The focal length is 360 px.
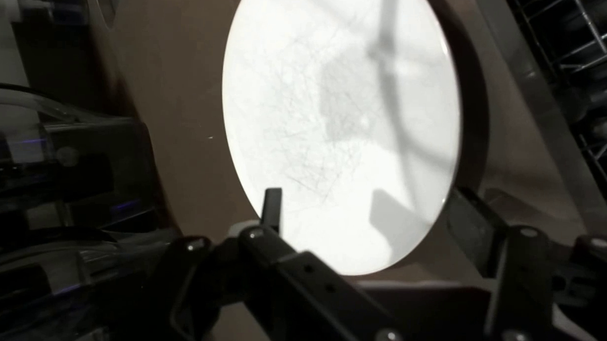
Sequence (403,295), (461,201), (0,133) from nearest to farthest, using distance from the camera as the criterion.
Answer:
(403,295), (461,201), (0,133)

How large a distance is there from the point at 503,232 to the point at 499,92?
0.073 meters

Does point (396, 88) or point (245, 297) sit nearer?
point (245, 297)

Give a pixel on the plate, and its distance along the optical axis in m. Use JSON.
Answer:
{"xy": [339, 116], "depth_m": 0.232}

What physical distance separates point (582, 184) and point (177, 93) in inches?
15.39

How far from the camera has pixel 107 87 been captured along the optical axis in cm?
63.7

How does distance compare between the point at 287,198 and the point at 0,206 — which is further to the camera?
the point at 0,206

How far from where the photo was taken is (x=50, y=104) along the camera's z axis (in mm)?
454

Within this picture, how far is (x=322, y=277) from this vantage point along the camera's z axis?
91 millimetres

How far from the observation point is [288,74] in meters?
0.259

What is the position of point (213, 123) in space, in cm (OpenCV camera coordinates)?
(-9.4, -4.9, 37.8)

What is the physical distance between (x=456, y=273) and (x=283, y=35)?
18.9 cm

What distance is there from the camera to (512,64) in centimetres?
16.7

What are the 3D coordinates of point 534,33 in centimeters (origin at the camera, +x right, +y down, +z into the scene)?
(26.9, -16.0, 42.4)

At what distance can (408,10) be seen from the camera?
178mm

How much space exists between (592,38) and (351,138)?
0.341 meters

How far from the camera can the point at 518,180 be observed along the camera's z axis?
0.554ft

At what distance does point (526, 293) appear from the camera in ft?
0.277
